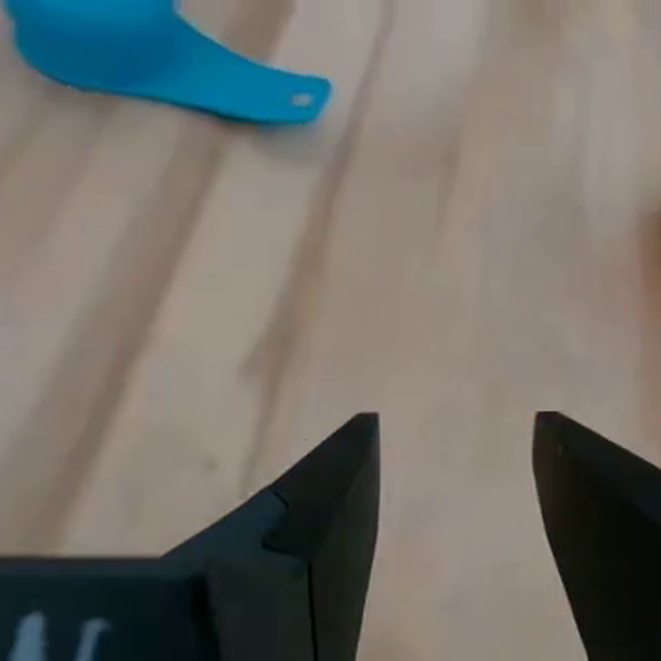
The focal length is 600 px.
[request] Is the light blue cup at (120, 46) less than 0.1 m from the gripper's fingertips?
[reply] No
